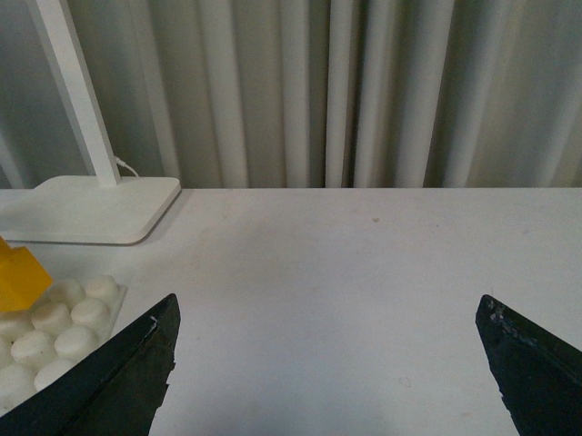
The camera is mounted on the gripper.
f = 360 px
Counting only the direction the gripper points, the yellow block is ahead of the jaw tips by 4.9 in.
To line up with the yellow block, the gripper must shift left.
